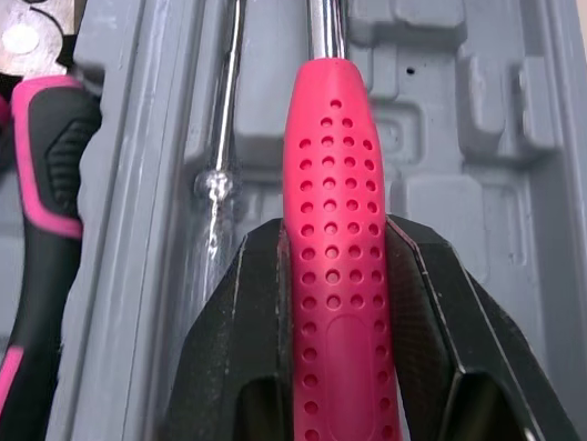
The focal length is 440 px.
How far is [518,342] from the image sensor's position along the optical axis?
0.059 metres

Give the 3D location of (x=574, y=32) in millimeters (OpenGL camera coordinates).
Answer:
(81, 54, -120)

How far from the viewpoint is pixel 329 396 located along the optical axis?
0.257 feet

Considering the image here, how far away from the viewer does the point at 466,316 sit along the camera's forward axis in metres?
0.061

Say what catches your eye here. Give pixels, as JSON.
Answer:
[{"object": "thin clear-handled driver", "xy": [222, 146]}]

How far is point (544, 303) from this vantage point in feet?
0.379

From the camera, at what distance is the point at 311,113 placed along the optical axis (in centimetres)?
9.6

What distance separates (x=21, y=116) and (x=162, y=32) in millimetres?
41

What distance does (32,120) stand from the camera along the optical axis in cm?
11.0

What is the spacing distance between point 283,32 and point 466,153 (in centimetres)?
6.4

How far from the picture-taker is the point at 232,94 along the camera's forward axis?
0.116m

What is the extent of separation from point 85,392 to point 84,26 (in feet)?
0.295

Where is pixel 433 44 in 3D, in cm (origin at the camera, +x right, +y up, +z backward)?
(4.3, 5.4, -13.2)

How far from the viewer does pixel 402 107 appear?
0.132 metres

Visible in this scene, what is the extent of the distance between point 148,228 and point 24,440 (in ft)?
0.171
